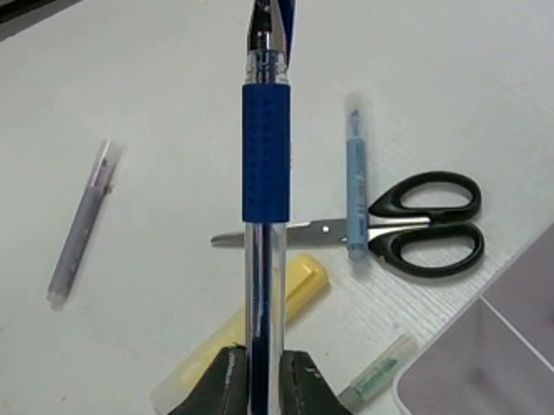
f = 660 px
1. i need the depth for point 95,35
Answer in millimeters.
approx. 533 millimeters
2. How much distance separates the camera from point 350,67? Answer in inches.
approx. 17.5 inches
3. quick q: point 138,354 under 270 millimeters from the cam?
no
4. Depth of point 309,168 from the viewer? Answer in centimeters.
approx. 41.0 centimeters
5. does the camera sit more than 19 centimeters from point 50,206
yes
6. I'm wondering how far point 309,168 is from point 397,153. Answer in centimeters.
approx. 5.4 centimeters
